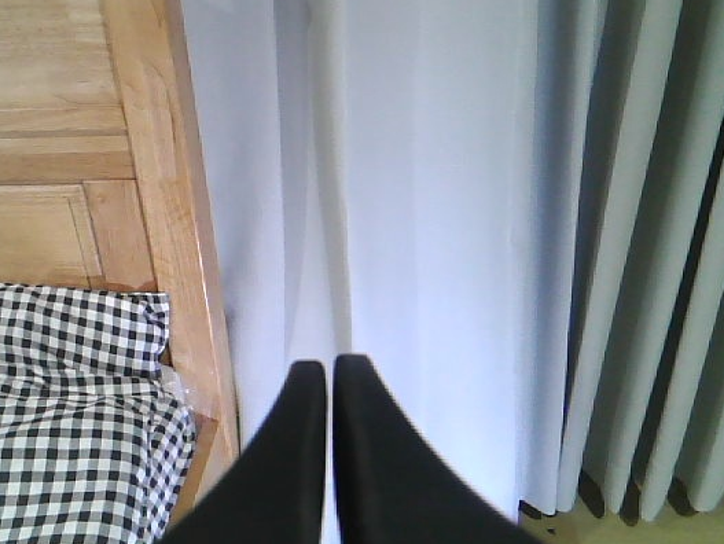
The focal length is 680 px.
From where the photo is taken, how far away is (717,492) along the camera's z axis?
1231 millimetres

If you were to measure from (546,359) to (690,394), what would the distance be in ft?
0.754

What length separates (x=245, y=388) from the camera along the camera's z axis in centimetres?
95.3

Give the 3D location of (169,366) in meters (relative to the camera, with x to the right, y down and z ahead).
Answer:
(-0.243, 0.119, 0.857)

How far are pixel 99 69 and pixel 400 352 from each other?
1.682 feet

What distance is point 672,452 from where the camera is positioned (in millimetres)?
1161

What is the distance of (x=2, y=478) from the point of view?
2.084ft

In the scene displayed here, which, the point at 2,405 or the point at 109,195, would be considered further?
the point at 109,195

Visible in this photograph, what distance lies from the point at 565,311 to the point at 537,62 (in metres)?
0.380

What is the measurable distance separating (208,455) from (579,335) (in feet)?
1.886

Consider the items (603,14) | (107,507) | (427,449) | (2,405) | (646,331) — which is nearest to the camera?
(427,449)

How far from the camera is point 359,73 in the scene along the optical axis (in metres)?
0.758

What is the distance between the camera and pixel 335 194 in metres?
0.804

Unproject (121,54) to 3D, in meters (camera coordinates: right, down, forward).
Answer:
(-0.244, -0.221, 0.672)

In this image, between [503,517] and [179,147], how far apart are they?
27.71 inches

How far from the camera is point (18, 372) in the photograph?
75.9cm

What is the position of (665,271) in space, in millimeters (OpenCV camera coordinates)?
(429, -2, 1000)

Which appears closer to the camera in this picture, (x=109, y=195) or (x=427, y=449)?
(x=427, y=449)

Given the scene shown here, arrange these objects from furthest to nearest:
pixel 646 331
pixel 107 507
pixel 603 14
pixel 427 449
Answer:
pixel 646 331, pixel 603 14, pixel 107 507, pixel 427 449

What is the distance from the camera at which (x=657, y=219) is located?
39.16 inches

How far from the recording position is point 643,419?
1.166 metres

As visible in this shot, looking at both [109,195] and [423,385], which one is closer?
[109,195]

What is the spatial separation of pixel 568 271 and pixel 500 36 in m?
0.372
